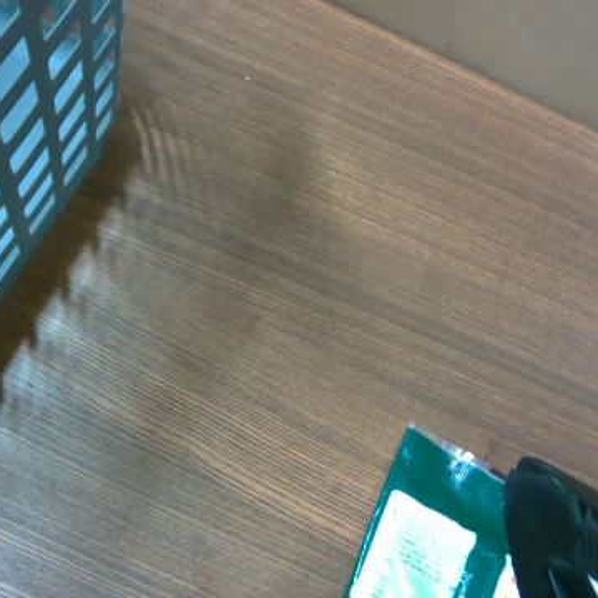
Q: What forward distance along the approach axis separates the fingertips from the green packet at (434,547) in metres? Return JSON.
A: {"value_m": 0.139}
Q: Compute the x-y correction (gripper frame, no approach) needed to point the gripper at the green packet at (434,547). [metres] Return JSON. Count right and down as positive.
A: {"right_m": 0.115, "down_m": 0.185}
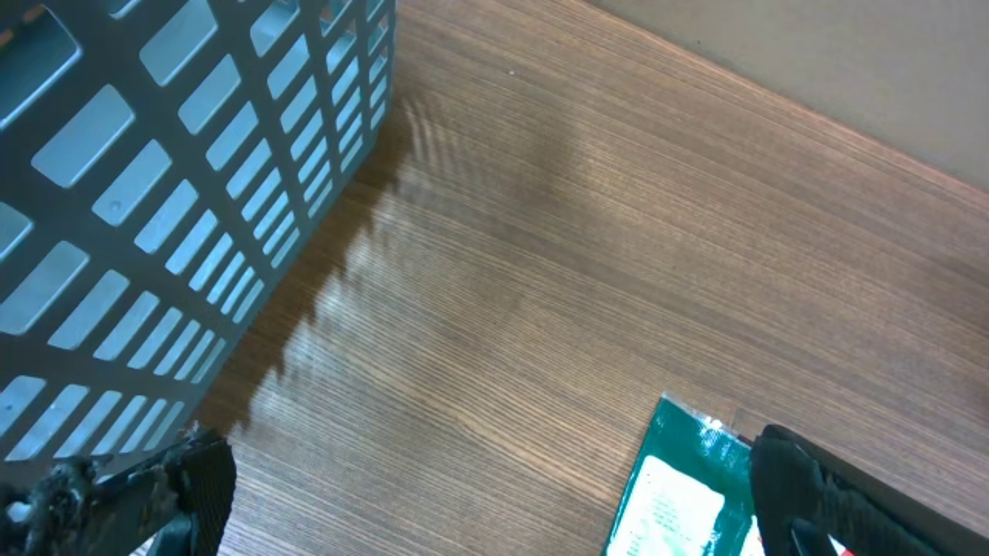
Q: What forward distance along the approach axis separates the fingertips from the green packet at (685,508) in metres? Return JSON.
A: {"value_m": 0.139}
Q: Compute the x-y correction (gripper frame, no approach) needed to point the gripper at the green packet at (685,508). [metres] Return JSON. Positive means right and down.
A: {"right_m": 0.115, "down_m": 0.185}
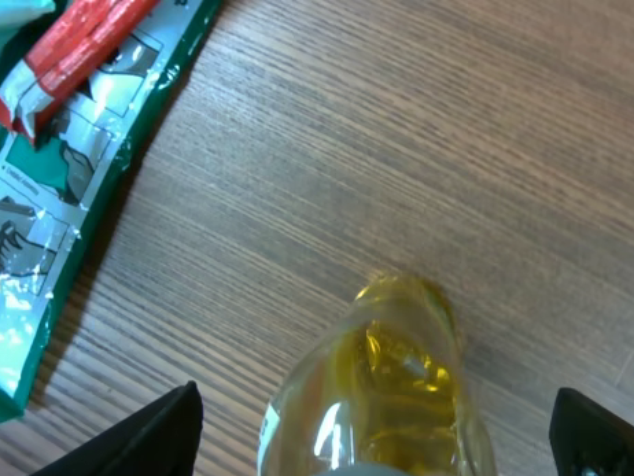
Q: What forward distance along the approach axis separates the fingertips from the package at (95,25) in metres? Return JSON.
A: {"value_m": 0.143}
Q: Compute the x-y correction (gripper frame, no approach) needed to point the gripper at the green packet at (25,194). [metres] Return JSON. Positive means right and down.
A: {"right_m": -0.169, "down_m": -0.006}
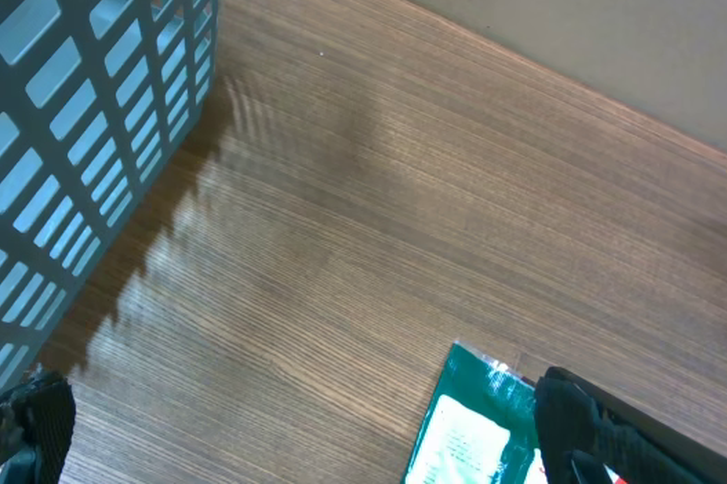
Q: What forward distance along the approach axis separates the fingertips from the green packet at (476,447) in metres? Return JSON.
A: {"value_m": 0.137}
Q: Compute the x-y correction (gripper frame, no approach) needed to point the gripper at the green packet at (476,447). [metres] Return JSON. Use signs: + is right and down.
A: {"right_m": 0.114, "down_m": 0.188}
